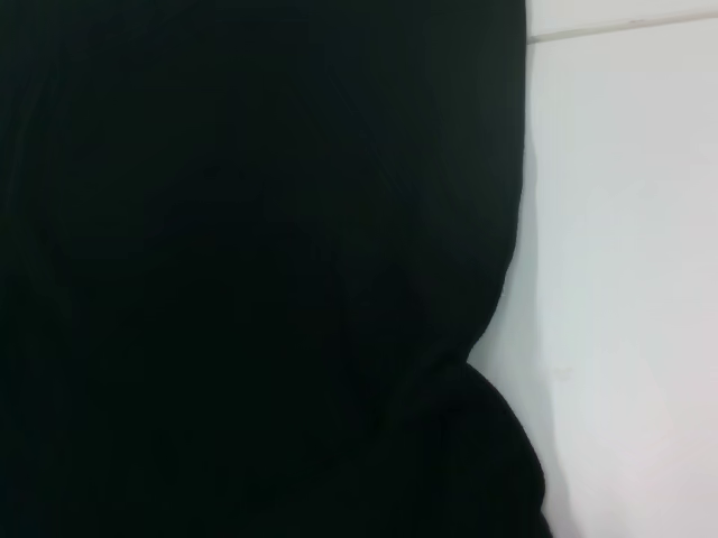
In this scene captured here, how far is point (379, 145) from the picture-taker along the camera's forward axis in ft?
0.92

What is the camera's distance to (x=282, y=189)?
0.28 metres

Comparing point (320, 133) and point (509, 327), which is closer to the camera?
point (509, 327)

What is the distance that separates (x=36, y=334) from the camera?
283mm

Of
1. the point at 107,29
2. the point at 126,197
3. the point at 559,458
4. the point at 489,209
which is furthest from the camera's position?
the point at 107,29

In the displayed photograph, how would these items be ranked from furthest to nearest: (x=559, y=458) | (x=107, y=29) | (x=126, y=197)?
(x=107, y=29) → (x=126, y=197) → (x=559, y=458)

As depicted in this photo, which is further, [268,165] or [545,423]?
[268,165]

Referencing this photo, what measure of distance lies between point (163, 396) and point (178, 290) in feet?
0.14

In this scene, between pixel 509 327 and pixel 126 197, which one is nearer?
pixel 509 327

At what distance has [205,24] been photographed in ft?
1.15

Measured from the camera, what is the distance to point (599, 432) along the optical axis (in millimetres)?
205

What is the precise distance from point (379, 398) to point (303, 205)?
0.09 meters

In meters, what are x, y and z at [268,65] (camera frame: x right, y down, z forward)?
(-0.046, -0.097, 0.323)

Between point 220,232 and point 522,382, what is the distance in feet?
0.45

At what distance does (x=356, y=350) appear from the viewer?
238 mm

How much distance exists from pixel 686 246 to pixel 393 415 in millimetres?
111

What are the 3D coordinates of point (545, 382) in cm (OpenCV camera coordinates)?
(5.7, 3.6, 21.6)

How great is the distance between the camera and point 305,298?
0.834 feet

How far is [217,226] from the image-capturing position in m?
0.28

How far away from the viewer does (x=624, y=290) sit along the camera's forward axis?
224 millimetres

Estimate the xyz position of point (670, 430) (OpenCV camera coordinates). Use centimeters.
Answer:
(8.9, 4.7, 20.0)

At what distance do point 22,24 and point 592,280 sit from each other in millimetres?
355

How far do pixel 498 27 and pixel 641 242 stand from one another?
4.56 inches
